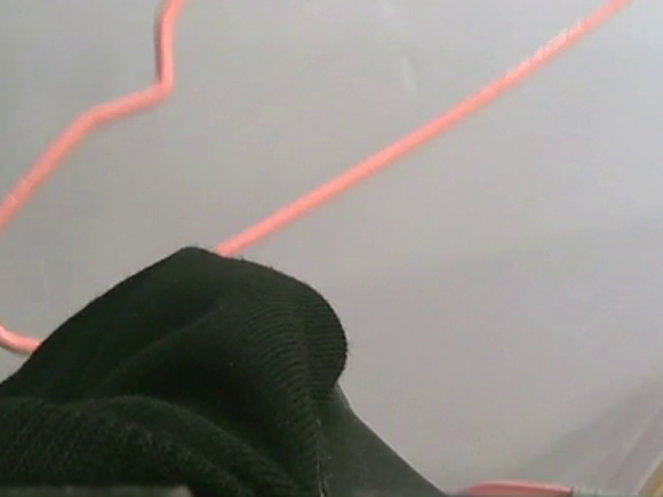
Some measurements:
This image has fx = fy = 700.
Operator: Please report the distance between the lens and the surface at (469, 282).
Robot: The depth is 56.6 cm.
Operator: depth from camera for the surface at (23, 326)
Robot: 54.2 cm, roughly.
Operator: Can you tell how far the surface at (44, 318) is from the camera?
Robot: Around 54.2 cm.
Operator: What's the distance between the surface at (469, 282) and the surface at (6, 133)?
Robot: My estimate is 37.6 cm.
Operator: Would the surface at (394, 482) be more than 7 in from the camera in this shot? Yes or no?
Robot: no
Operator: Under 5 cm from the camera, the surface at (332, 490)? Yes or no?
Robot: no
